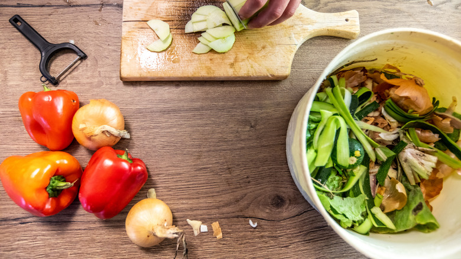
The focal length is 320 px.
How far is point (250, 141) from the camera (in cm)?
51.5
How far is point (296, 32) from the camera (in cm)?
53.2
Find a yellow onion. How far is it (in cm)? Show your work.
Pixel: (151, 222)
Endpoints: (130, 209), (186, 249)
Size in pixels = √((186 − 130)² + (249 − 209)²) = 69 px
Actual size ≈ 9.8 cm
Depth = focal length × actual size / size in pixels = 320 × 9.8 / 69 = 45.4 cm
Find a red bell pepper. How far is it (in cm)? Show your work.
Pixel: (110, 181)
Endpoints: (88, 211), (130, 155)
Size in pixels = √((130 − 88)² + (211 − 155)²) = 70 px
Actual size ≈ 10.1 cm
Depth = focal length × actual size / size in pixels = 320 × 10.1 / 70 = 46.2 cm
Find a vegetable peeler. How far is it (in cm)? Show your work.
Pixel: (45, 49)
Endpoints: (12, 16), (68, 70)
Size in pixels = √((68 − 12)² + (70 − 16)²) = 78 px
Actual size ≈ 12.2 cm
Depth = focal length × actual size / size in pixels = 320 × 12.2 / 78 = 50.1 cm
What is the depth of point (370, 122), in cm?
47.2
